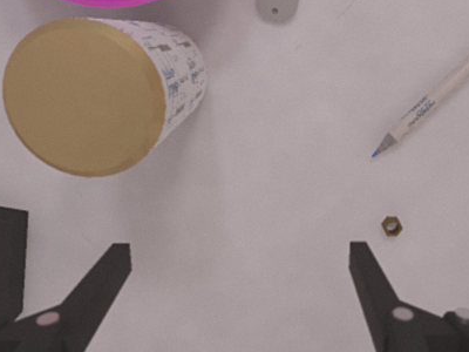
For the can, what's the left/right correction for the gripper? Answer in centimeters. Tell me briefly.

5.8 cm left, more or less.

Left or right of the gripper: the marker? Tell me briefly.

The answer is right.

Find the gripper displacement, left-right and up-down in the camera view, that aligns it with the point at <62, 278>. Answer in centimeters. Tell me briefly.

14.7 cm left and 10.7 cm down, then it's aligned.

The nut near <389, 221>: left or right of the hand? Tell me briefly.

It's right for the nut near <389, 221>.

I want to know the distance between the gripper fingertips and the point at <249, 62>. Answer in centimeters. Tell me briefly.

roughly 17.4 cm

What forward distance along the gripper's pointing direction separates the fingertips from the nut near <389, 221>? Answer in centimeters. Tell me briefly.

Estimated 15.8 cm.

